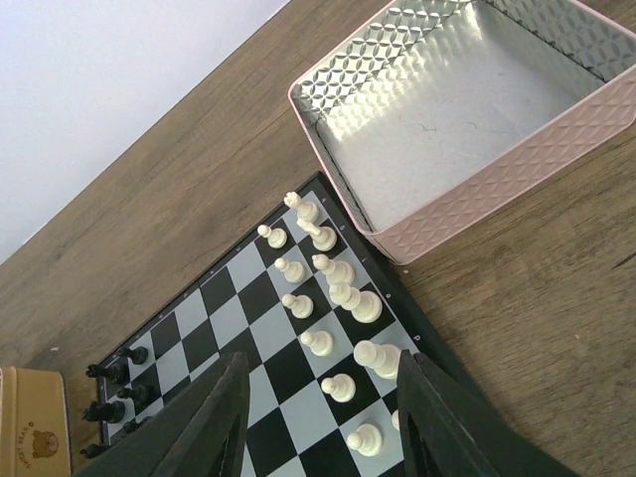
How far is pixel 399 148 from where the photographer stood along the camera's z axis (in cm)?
29.6

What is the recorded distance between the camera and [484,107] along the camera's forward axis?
0.273m

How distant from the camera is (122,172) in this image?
0.528m

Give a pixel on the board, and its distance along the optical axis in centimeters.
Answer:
[214, 328], 30.5 centimeters

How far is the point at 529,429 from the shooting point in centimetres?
19.2

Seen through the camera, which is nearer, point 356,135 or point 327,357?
point 327,357

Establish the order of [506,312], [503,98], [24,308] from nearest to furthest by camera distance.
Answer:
[506,312]
[503,98]
[24,308]

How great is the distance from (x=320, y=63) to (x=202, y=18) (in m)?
0.267

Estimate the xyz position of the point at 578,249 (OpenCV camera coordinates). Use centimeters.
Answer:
(14.4, 0.6, 21.1)

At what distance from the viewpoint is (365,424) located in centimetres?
21.3

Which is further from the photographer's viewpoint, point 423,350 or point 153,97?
point 153,97

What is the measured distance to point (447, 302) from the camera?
237 mm

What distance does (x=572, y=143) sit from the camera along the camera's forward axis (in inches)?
8.46

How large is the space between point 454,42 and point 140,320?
0.380 metres

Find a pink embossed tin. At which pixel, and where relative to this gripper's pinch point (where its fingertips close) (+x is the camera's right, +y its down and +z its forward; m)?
(457, 109), offset (0.102, -0.129, 0.188)

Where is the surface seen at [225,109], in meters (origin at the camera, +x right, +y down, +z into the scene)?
(-0.107, -0.151, 0.455)

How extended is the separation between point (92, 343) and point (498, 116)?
0.438 meters

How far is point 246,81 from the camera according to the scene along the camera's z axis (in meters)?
0.455

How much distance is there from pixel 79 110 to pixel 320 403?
0.508 metres
